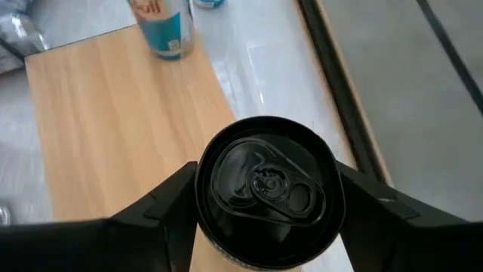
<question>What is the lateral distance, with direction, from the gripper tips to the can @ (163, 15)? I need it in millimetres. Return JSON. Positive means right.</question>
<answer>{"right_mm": -77}</answer>
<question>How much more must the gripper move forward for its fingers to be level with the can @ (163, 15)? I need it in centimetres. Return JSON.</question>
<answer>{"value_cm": 14}</answer>
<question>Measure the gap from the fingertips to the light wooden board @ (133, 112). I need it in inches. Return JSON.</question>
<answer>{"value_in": 8}</answer>
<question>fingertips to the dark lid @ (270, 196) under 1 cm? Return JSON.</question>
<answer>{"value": false}</answer>
